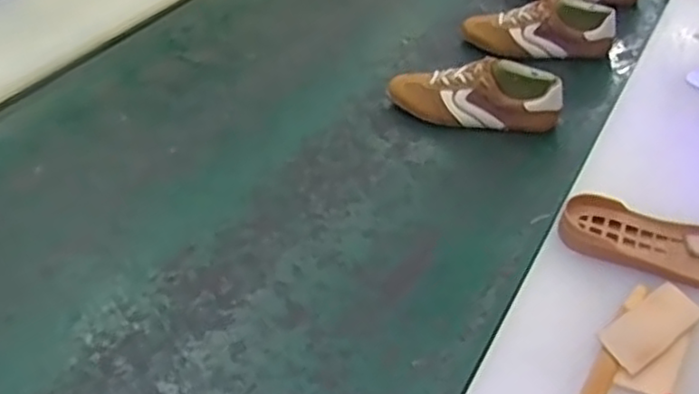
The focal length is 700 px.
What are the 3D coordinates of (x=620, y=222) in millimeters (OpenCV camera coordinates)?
(332, 31, 838)

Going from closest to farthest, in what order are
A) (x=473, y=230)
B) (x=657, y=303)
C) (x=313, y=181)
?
(x=657, y=303)
(x=473, y=230)
(x=313, y=181)

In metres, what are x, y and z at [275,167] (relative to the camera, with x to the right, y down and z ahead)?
(-0.108, -0.045, 1.060)

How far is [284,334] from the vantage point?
0.81 meters

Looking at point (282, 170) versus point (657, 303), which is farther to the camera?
point (282, 170)

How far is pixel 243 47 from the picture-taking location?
1.33m

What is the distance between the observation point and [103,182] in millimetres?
1026

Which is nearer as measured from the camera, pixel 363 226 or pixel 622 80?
pixel 363 226

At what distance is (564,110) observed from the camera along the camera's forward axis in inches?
43.85

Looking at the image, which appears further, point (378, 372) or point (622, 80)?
point (622, 80)

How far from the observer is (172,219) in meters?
0.97

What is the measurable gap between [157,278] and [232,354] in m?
0.16

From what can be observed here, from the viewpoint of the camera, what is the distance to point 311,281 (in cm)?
87.5

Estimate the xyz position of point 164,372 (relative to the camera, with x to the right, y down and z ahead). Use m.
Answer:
(-0.196, 0.187, 0.785)

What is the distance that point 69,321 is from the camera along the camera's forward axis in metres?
0.84

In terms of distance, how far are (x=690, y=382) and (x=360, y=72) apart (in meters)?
0.78

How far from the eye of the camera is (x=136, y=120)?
3.748ft

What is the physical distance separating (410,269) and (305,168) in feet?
0.87

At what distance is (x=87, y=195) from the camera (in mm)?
1009

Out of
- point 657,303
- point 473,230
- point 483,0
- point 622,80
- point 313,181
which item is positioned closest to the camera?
point 657,303

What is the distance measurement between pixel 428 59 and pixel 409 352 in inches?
25.56

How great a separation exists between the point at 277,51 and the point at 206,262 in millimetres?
534

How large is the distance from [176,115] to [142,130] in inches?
2.35
